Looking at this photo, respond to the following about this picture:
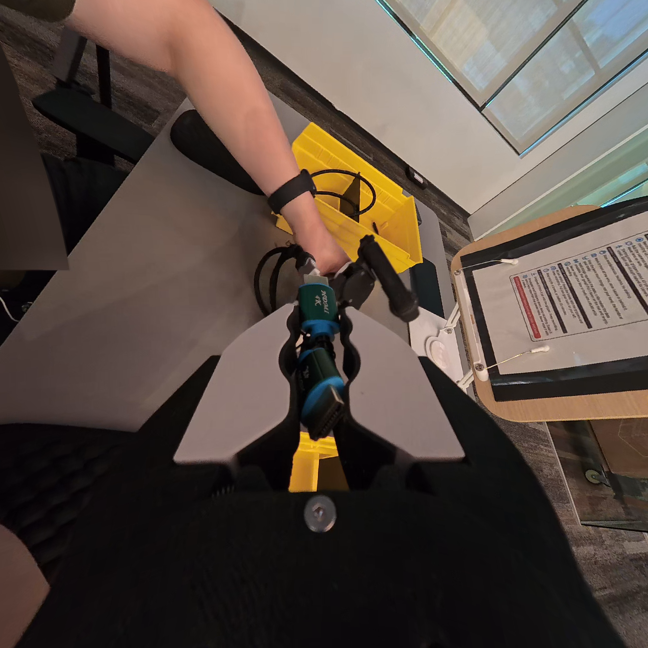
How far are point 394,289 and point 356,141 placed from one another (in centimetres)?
283.4

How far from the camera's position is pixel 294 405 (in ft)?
0.252

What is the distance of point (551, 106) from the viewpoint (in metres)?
2.519

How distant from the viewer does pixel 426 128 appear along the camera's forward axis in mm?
2667

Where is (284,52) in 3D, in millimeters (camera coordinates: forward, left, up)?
(2246, 330, 2240)

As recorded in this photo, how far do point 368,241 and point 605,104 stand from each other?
3.683 meters

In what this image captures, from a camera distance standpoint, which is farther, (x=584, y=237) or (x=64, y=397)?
(x=584, y=237)

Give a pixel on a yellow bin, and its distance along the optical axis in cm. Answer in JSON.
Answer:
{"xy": [385, 224], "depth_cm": 68.4}

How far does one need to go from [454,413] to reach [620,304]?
0.462 metres

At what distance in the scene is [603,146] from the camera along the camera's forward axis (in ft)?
7.939

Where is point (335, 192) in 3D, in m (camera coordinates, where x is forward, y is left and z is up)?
(0.633, -0.026, 0.305)

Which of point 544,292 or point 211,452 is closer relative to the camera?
point 211,452

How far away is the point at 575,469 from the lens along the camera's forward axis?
7.482 ft

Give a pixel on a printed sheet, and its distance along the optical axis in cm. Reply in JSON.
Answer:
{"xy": [561, 316], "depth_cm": 39.8}

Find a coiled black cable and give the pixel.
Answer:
[263,280]

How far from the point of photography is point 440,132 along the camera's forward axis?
8.818ft

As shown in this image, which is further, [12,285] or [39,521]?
[12,285]

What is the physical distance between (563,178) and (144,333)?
12.161 ft

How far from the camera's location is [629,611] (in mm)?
1860

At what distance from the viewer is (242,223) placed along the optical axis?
46.5 cm
